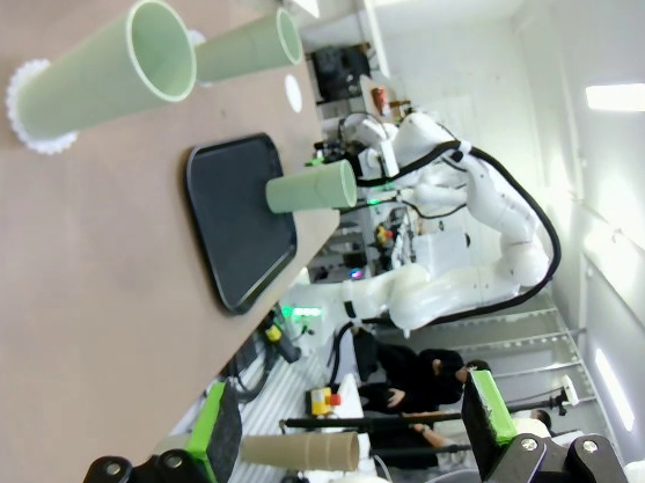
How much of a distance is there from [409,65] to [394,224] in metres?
3.045

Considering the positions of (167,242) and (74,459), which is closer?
(74,459)

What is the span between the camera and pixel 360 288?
1.154 meters

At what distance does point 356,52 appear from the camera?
3537 millimetres

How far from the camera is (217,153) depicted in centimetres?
64.8

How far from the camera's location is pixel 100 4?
1.339ft

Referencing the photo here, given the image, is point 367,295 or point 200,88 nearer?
point 200,88

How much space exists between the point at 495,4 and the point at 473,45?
0.821 metres

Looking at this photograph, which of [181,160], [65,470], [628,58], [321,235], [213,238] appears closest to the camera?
[65,470]

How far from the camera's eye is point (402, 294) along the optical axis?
1.065 metres

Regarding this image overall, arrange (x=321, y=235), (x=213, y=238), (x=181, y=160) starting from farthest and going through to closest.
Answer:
(x=321, y=235), (x=213, y=238), (x=181, y=160)

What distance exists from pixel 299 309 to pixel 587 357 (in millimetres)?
4001

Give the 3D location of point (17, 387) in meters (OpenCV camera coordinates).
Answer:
(-0.257, 0.123, 0.275)

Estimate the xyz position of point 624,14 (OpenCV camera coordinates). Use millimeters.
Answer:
(2140, -1603, 2110)

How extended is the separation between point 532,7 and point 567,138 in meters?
1.536

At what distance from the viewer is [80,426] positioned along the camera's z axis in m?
0.329

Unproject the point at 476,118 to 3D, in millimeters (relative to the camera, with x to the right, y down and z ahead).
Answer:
(1956, -1557, 4973)

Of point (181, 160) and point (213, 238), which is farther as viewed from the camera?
point (213, 238)

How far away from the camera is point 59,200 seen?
1.155ft

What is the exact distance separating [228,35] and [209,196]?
0.804ft

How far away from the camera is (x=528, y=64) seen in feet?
14.637

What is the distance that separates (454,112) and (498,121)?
58.2 cm

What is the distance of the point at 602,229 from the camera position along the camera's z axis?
3.312m
